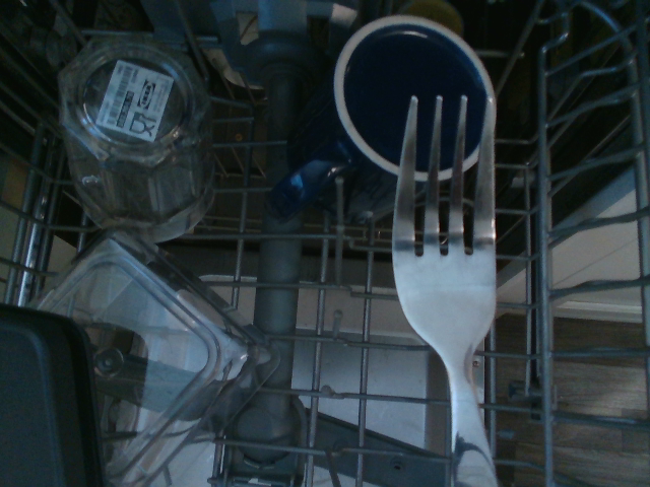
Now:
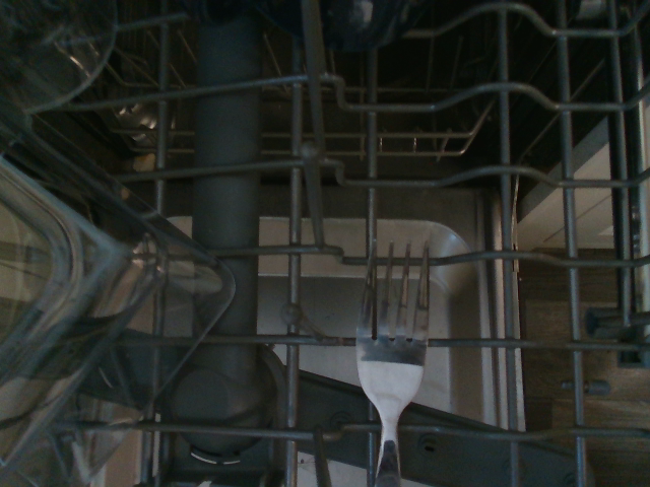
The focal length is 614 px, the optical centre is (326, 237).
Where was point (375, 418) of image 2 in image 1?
[363, 445]
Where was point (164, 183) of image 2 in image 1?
[239, 289]
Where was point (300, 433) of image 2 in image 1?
[316, 451]
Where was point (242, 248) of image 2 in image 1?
[285, 334]
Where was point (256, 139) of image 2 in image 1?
[297, 265]
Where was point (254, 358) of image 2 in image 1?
[288, 403]
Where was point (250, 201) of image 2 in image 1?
[291, 304]
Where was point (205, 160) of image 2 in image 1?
[266, 278]
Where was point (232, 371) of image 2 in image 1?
[274, 410]
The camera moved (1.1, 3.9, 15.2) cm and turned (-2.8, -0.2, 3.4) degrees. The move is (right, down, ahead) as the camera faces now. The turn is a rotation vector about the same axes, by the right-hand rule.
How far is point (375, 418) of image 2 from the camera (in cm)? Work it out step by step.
Match in image 1: (363, 445)
Lens distortion: small
With the camera's turn undone = (363, 445) rotated by (2.8, 0.2, -3.4) degrees = (376, 410)
Parallax in y = 410 − 418 = -8 px, too small to triangulate
Depth ≈ 25.3 cm
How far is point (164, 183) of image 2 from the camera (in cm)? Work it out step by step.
Match in image 1: (239, 289)
Lens distortion: small
With the camera's turn undone = (239, 289) rotated by (2.8, 0.2, -3.4) degrees = (244, 264)
Parallax in y = 264 − 183 = 81 px
Pixels from centre = 264 − 237 = 27 px
Depth = (focal length × move down − pixels from centre × move ahead) ÷ parallax = (614 × 3.9 − 27 × 15.2) ÷ 81 = (2394.6 − 410.4) ÷ 81 = 1984.2 ÷ 81 = 24.5 cm
